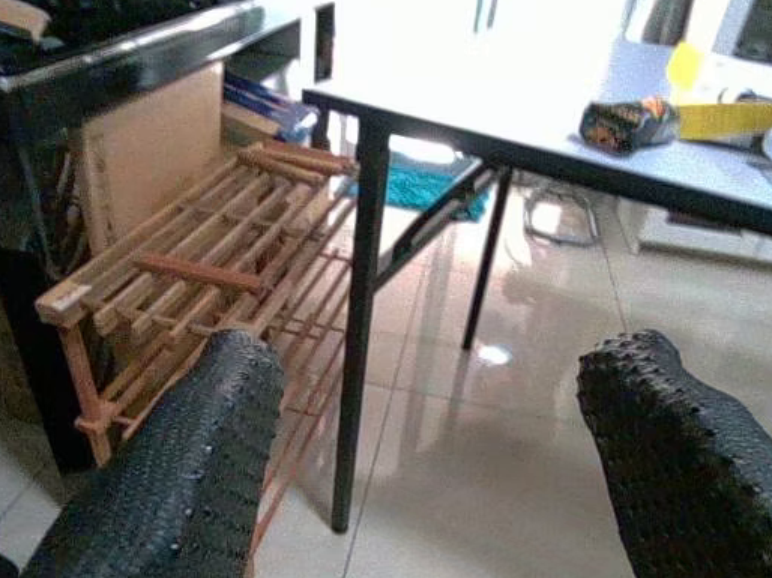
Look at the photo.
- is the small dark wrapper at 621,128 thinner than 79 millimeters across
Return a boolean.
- True
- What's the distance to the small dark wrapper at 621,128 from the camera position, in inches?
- 19.4 inches, roughly.
